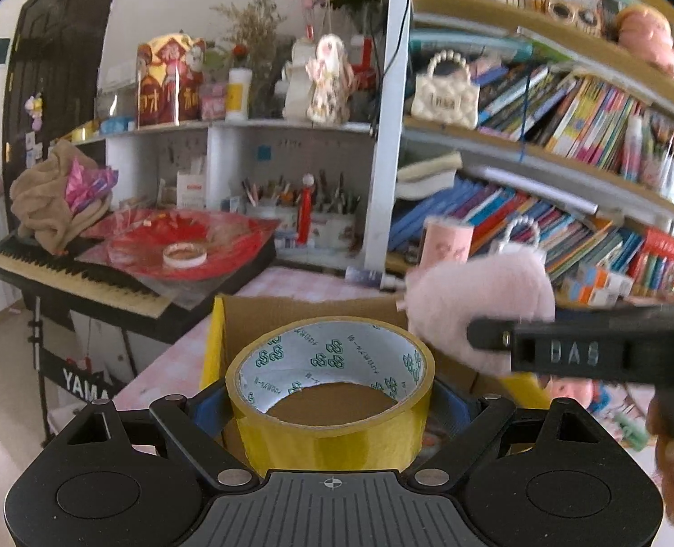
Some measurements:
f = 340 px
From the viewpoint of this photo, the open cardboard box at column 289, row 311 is 0.319 m away.
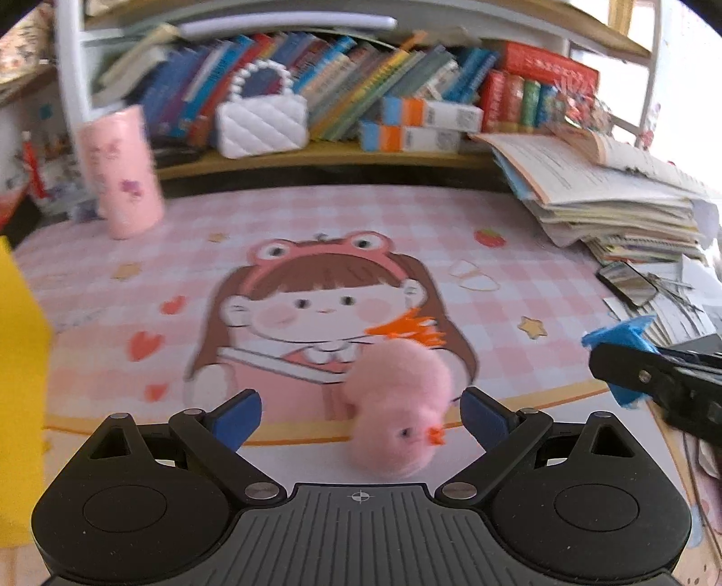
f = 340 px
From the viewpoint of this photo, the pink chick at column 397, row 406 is 0.156 m away.
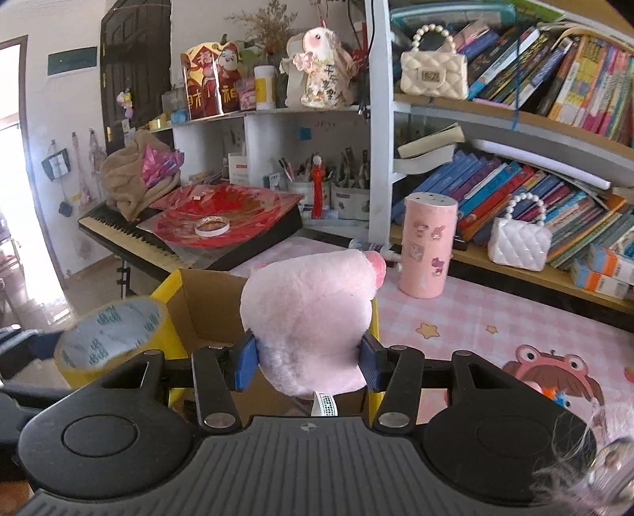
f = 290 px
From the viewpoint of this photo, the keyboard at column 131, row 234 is 0.744 m away.
